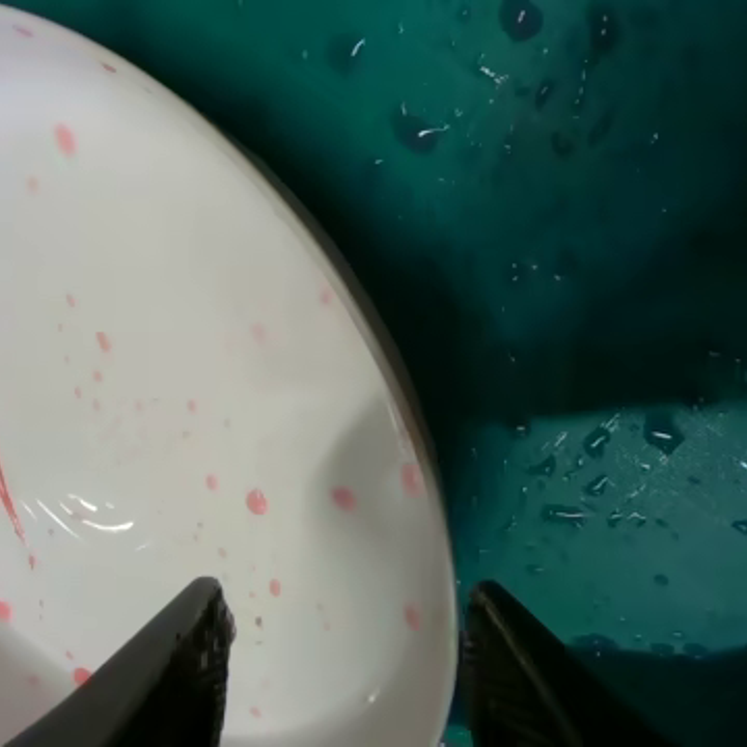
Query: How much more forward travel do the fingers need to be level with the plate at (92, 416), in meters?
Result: About 0.051 m
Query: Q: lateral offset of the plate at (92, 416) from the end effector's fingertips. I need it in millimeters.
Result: Left: 52 mm
